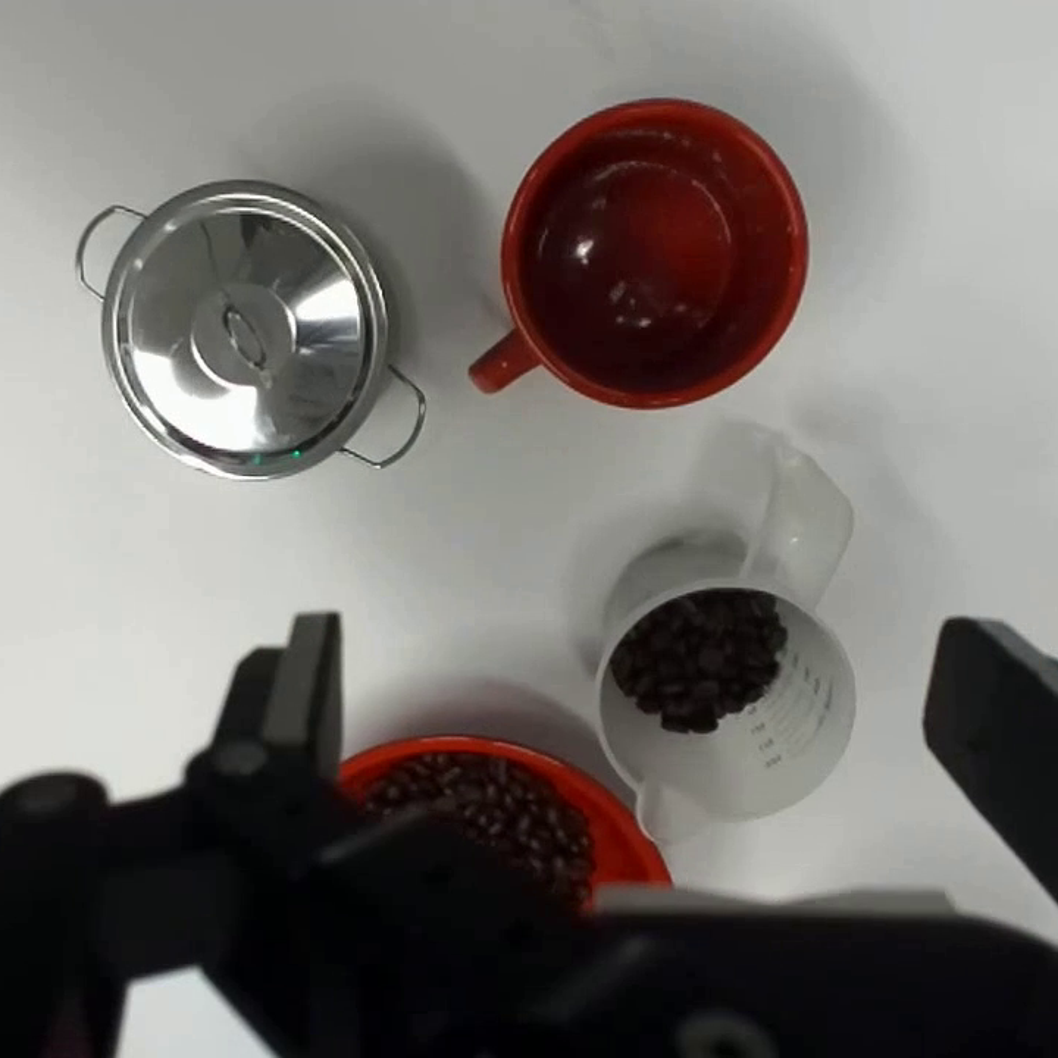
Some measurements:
Does the silver pot near column 241, row 306 measure less than 0.05 meters in width? no
Horizontally in the photo, is the path from the red bowl near column 626, row 857 to the handle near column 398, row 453 to the right or to the left? left
relative to the handle, is the red cup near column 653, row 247 left or right in the picture? right
